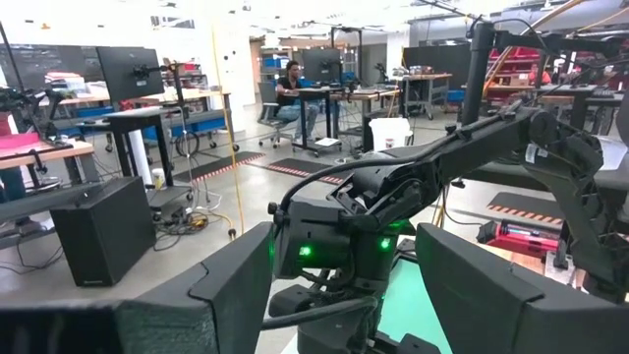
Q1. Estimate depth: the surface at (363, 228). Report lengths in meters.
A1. 0.286m from the camera.

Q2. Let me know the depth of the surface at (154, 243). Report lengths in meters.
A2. Close to 2.509m.

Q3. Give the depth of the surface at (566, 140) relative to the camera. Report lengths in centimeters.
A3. Around 35.8cm.

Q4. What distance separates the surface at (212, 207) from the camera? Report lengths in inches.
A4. I'd say 122.2in.

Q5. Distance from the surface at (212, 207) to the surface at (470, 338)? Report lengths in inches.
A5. 126.7in or so.

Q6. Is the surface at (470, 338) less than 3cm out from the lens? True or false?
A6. false

